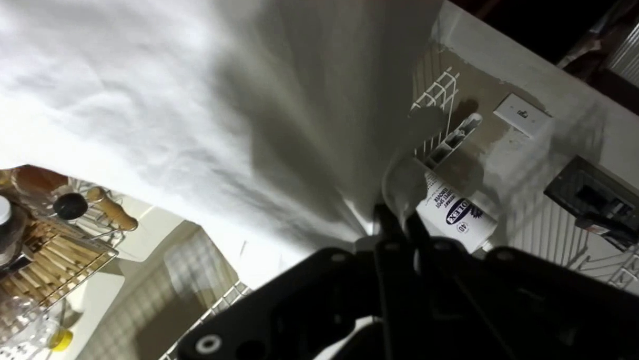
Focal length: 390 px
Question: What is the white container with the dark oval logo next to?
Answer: Your dark gripper

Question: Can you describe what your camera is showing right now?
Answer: A large white cloth hangs down to my dark gripper, with white wire racks, a white container with a dark oval logo, a wall plate and some bottles around it.

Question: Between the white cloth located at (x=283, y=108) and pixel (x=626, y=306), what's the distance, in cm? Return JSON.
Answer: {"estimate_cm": 13.9}

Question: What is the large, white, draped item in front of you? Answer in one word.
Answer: Cloth

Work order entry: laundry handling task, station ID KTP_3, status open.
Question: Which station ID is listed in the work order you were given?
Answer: The station ID listed is KTP_3.

